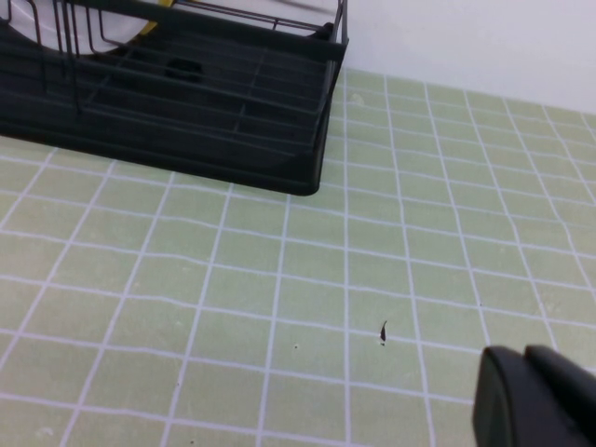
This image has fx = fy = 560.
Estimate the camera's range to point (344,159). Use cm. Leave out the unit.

54.2

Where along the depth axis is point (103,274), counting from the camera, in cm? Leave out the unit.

38.8

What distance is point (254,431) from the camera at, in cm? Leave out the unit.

32.6

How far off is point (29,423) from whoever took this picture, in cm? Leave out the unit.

30.6

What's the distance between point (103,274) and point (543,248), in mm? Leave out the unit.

365

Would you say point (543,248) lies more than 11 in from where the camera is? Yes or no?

yes

